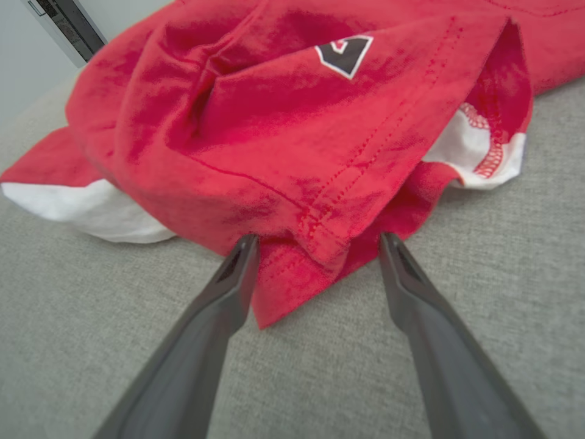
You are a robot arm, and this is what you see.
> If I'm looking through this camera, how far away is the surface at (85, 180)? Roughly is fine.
14 centimetres
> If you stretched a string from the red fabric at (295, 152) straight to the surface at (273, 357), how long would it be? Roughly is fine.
7 centimetres
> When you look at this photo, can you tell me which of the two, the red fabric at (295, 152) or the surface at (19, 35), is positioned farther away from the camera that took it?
The surface at (19, 35)
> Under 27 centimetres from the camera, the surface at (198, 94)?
Yes
